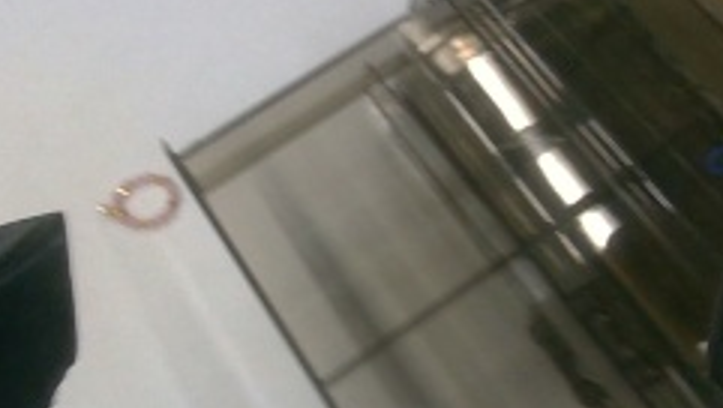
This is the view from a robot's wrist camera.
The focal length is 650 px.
Question: Give me the depth of the point at (388, 256).
Answer: 0.268 m

Question: What's the as-the-crow-flies distance from the point at (388, 256) to the point at (124, 370)?
Answer: 0.113 m

Question: What is the depth value of the point at (154, 235)?
Answer: 0.267 m

Question: Compute the depth difference, the point at (493, 280) minus the point at (688, 343).
Answer: 0.086 m

Question: So how far is the point at (688, 343) from the point at (493, 280)?
Answer: 0.093 m

Question: Length of the straight line joining the point at (118, 52) and the point at (154, 235)?
Answer: 0.095 m

Question: Of the two, the point at (118, 52) and the point at (124, 370), which one is farther back?
Answer: The point at (118, 52)

